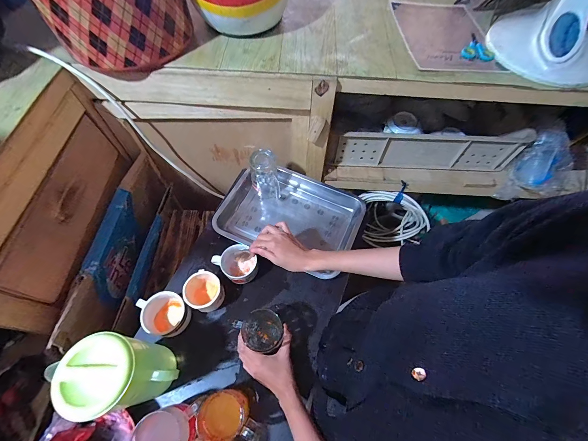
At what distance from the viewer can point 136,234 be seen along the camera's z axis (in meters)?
0.797

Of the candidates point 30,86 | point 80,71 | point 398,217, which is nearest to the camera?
point 30,86

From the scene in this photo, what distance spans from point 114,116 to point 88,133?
0.078 m

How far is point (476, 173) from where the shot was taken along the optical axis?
2.926ft

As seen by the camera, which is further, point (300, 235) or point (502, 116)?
point (502, 116)

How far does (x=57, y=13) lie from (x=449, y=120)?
1.096 metres

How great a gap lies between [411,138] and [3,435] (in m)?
1.128

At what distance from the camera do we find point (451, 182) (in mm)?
875

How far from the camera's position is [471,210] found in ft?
4.496

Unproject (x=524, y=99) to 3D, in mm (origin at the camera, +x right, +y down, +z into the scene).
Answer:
(527, -277, 618)

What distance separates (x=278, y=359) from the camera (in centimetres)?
50.3

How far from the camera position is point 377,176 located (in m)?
0.857

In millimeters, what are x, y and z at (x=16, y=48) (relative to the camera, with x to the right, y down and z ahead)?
(-593, -368, 577)

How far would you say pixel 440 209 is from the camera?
54.41 inches

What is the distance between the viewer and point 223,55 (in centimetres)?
60.8

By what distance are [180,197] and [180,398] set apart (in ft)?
1.984

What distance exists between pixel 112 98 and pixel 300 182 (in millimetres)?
498

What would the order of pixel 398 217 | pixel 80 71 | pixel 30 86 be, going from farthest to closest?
pixel 398 217, pixel 80 71, pixel 30 86

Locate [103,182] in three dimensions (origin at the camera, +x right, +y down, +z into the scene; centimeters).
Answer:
(-47.6, -9.5, 67.6)

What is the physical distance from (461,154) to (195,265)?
0.846 metres

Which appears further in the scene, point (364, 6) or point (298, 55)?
point (364, 6)

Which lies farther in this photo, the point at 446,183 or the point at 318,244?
the point at 446,183

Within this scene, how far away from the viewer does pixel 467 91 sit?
1.946ft
